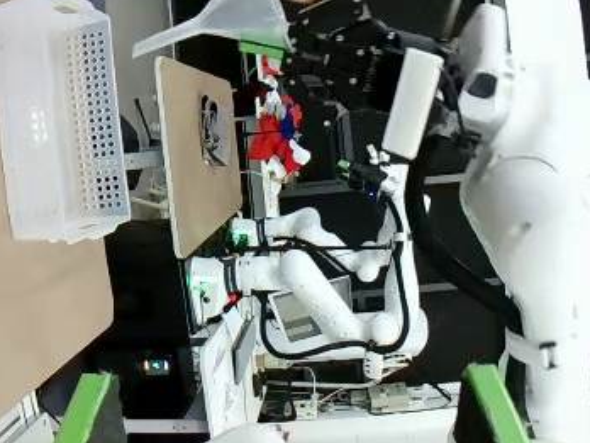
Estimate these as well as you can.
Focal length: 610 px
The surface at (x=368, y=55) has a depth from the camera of 50 centimeters.
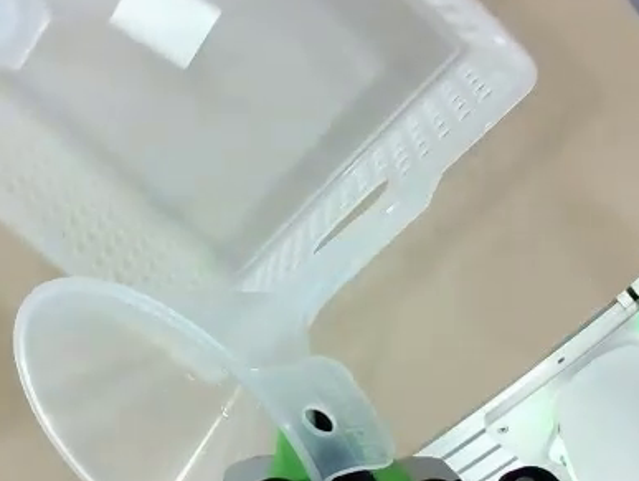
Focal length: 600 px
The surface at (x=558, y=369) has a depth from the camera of 52 centimeters.
